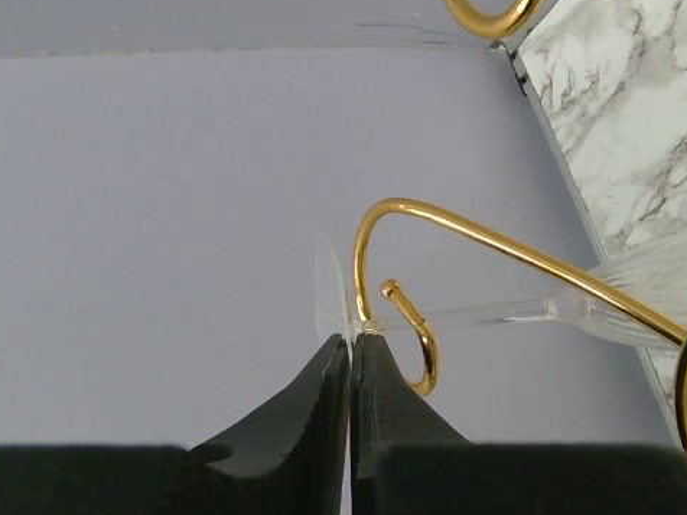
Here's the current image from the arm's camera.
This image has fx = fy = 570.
### how far away is point <407, 22> from the camera in this shot
(1) 55.1 centimetres (2) 79.7 centimetres
1

### From point <227, 188>, how far is point <188, 237>?
(1) 2.4 centimetres (2) 5.3 centimetres (3) 3.5 centimetres (4) 1.6 centimetres
2

### what depth is point <227, 188> at
(1) 480.0 centimetres (2) 219.6 centimetres (3) 46.0 centimetres (4) 100.5 centimetres
3

